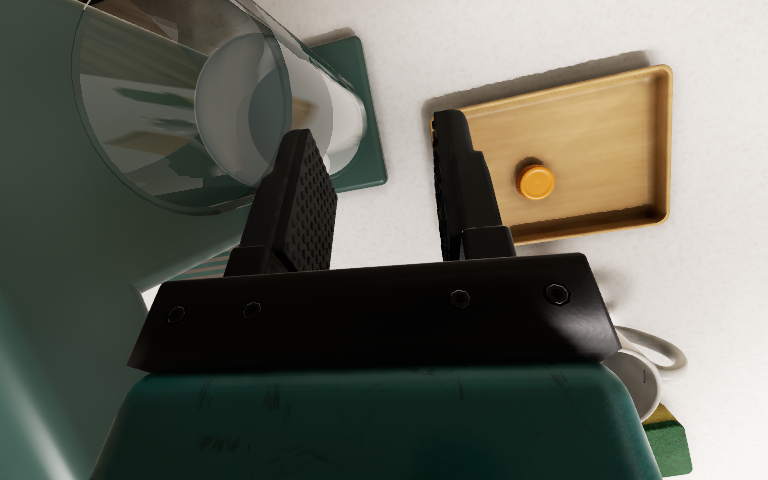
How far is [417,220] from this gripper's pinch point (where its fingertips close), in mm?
207

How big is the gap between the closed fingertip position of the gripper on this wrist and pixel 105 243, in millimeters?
133

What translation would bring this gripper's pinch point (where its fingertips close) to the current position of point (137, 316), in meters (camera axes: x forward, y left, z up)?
(0.033, 0.120, -0.069)

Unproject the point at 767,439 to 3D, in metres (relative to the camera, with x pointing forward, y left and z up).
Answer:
(0.345, -0.408, -0.212)

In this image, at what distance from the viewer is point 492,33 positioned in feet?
0.912

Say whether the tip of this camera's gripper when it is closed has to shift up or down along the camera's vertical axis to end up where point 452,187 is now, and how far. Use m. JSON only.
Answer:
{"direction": "down", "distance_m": 0.017}

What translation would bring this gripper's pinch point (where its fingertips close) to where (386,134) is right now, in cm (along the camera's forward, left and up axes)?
(18.4, -0.4, 7.0)

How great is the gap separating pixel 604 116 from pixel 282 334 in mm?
327

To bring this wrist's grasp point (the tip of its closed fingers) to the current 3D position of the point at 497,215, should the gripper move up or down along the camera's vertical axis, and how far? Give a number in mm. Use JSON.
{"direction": "down", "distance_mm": 25}

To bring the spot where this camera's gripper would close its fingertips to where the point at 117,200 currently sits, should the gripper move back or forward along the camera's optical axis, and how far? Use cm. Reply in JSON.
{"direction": "forward", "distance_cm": 3.2}

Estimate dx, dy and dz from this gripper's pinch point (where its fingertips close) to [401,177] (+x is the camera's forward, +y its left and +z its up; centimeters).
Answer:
(19.3, -1.9, 3.1)

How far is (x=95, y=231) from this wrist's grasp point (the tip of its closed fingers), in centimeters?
13.3

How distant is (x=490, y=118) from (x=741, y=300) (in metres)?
0.298

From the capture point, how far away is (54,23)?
14.3 cm

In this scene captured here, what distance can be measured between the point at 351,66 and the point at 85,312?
0.824 ft

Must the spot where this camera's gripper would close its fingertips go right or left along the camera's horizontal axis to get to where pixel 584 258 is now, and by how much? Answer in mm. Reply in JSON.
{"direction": "right", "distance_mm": 42}

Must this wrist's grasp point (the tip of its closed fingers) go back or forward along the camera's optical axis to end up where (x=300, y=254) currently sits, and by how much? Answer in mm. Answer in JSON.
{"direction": "back", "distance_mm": 30}

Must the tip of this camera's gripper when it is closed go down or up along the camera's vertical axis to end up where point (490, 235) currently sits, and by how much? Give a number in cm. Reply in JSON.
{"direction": "down", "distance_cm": 3.0}

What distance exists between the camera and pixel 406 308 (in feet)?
0.209

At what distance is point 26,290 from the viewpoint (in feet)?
0.393
